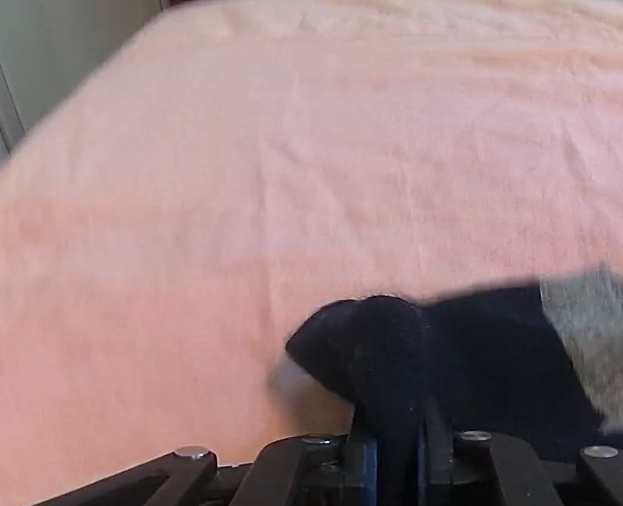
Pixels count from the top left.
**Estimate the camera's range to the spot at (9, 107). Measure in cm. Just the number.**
67.1

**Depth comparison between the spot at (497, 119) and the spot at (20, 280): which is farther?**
spot at (497, 119)

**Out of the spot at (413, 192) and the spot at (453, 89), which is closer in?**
spot at (413, 192)

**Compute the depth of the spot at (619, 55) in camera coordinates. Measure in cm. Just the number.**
36.6

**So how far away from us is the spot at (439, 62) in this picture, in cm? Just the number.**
37.2

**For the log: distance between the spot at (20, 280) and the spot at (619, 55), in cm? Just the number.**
40.7

